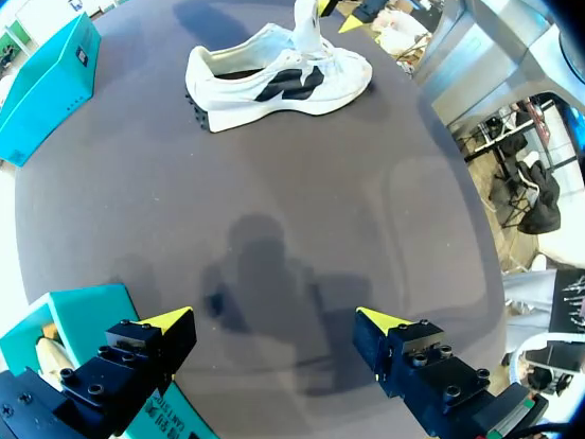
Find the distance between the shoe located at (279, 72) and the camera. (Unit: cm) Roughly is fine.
23 cm
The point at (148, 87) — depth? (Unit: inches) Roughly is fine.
12 in
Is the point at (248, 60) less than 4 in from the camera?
no
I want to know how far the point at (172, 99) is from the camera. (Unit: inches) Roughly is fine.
12 in
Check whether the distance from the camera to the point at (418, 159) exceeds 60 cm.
no
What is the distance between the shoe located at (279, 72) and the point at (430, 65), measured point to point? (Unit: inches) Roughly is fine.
26 in
